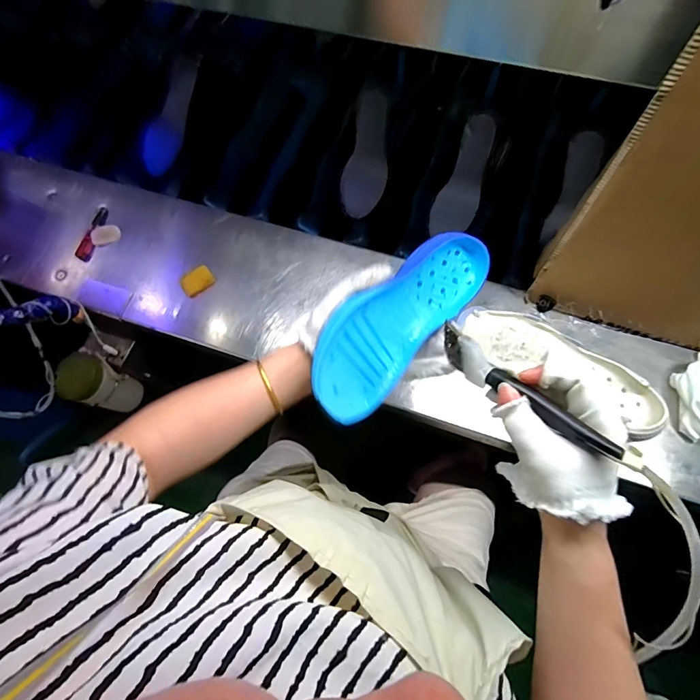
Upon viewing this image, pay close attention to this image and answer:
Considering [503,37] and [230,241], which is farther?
[230,241]

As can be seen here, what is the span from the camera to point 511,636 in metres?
0.265

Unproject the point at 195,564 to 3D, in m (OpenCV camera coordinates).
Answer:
(-0.085, 0.117, 0.222)

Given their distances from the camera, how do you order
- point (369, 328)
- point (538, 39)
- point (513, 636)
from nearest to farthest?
point (513, 636) < point (369, 328) < point (538, 39)

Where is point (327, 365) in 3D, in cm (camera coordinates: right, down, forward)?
(-2.2, 1.4, 38.2)

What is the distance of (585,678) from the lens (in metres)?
0.274

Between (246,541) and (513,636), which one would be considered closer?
(246,541)

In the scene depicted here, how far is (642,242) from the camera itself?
0.493m

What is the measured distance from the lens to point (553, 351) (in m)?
0.570

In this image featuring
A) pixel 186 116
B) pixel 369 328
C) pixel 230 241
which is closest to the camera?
pixel 369 328

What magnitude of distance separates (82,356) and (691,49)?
2.763ft

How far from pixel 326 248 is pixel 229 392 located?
0.368 metres

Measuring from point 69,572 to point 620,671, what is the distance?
34.0 cm

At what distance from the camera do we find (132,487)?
1.005 ft

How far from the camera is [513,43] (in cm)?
54.2

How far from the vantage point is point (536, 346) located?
0.573 m

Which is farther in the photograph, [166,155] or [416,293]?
[166,155]

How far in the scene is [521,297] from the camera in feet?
2.085

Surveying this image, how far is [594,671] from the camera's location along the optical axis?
0.888 feet

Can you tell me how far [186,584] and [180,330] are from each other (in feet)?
1.613

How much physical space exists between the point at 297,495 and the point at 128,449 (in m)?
0.151

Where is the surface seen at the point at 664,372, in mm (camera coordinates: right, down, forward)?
(449, 33, 577)

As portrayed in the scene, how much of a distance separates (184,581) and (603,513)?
0.259 meters
